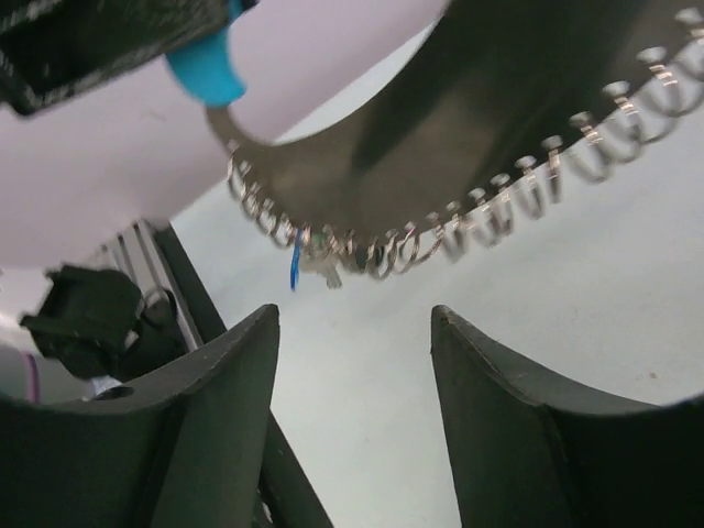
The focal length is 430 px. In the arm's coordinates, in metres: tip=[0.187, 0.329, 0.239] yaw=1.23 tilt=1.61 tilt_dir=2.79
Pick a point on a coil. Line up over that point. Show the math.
Coil: at (397, 252)
Where the gripper would land: (467, 482)
Offset right in the image ≈ 0.016 m, ignoring height (the point only appears left of the landing spot because of the viewpoint)
Offset up in the image ≈ 0.031 m
Image right, in the arm's axes = (cos(yaw), sin(yaw)) = (cos(1.23), sin(1.23)) = (0.334, 0.942)
Image up, in the arm's axes = (-sin(yaw), cos(yaw)) = (-0.942, 0.334)
Move = offset right × image right + offset up × image up = 0.016 × (0.334, 0.942) + 0.031 × (-0.942, 0.334) = (-0.024, 0.025) m
Target = tip + move = (0.187, 0.329) + (-0.024, 0.025) = (0.163, 0.354) m
Distance to move = √((-0.024)² + 0.025²) = 0.035 m
Lined up already (within 0.02 m)? 0.035 ≥ 0.02, so no
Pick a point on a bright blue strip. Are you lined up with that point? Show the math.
Bright blue strip: at (201, 66)
Where the gripper would land: (467, 482)
Offset right in the image ≈ -0.022 m
Offset up in the image ≈ 0.051 m
Image right, in the arm's axes = (cos(yaw), sin(yaw)) = (cos(1.23), sin(1.23)) = (0.334, 0.942)
Image up, in the arm's axes = (-sin(yaw), cos(yaw)) = (-0.942, 0.334)
Move = offset right × image right + offset up × image up = -0.022 × (0.334, 0.942) + 0.051 × (-0.942, 0.334) = (-0.055, -0.004) m
Target = tip + move = (0.187, 0.329) + (-0.055, -0.004) = (0.132, 0.325) m
Distance to move = √((-0.055)² + (-0.004)²) = 0.055 m
Lined up (within 0.02 m)? 0.055 ≥ 0.02, so no
